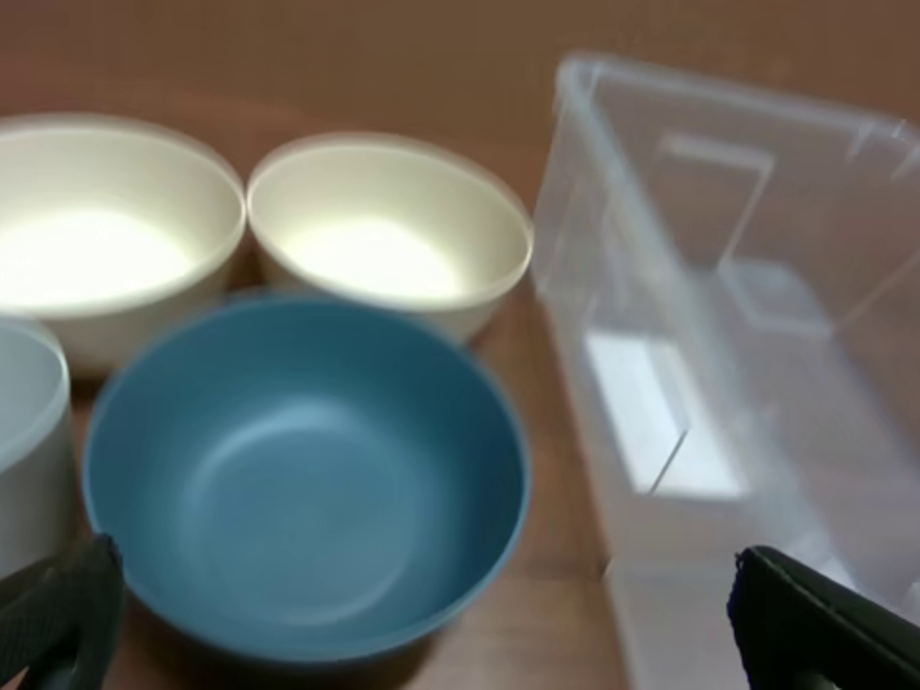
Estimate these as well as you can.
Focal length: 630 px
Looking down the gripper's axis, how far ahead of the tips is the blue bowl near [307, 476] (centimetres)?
17.3 centimetres.
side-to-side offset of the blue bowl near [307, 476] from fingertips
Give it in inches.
2.4 inches to the left.
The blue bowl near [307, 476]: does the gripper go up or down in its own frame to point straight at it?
Down.
